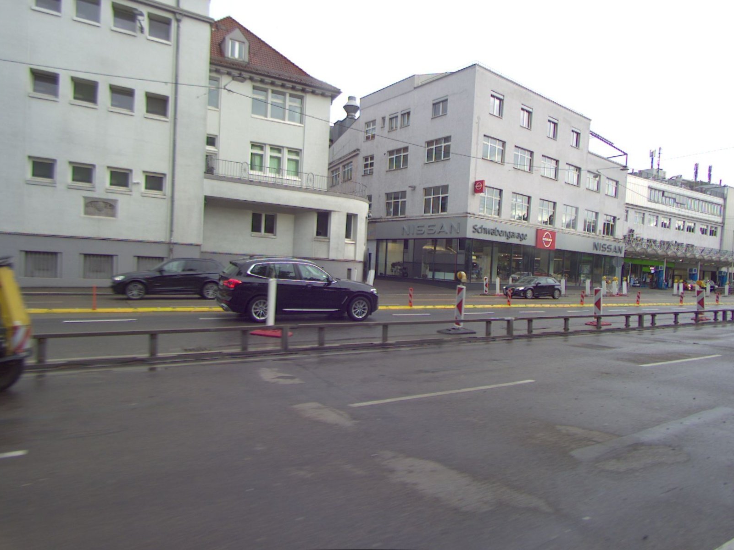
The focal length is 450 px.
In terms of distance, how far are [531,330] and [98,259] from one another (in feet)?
66.0

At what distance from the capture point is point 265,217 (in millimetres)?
31610

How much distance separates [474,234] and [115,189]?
24.9 m

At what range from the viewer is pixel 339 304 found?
12890mm

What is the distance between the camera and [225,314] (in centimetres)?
1143

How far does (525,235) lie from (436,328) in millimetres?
32673

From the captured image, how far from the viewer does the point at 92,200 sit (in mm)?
21644

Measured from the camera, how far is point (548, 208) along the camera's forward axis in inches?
1677

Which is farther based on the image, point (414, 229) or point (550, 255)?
point (550, 255)

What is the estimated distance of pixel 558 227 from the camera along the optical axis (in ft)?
144

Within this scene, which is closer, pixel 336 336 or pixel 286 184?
pixel 336 336

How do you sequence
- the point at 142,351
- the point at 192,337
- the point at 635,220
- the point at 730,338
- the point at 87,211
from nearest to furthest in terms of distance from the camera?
the point at 142,351 < the point at 192,337 < the point at 730,338 < the point at 87,211 < the point at 635,220

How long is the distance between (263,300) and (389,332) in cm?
340

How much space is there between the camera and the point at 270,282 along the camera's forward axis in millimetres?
10363

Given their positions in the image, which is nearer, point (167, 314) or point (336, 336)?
point (336, 336)

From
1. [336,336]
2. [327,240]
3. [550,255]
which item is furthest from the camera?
[550,255]

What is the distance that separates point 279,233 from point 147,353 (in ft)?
69.1

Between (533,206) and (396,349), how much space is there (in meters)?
35.8

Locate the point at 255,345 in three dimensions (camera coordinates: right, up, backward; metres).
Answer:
(-2.18, -1.32, -8.80)

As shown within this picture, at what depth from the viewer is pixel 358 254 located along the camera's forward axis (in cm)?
3002

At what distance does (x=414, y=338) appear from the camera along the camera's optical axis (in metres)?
10.0

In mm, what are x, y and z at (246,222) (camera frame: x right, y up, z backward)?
(-7173, 2983, -26922)

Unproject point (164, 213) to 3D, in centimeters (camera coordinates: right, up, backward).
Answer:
(-1036, 303, -2306)
